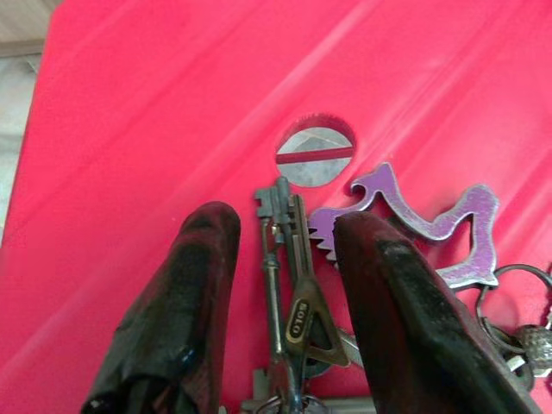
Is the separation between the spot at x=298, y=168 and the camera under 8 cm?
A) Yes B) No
B) No

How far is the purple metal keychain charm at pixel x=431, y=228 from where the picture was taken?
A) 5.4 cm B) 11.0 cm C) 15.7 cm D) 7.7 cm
B) 11.0 cm

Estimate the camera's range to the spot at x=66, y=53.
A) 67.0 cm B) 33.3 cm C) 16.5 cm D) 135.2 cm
C) 16.5 cm

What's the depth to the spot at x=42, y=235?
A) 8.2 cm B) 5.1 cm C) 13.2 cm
C) 13.2 cm

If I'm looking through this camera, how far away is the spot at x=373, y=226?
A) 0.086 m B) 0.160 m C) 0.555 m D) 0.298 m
A) 0.086 m

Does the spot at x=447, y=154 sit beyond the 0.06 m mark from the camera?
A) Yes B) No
A) Yes

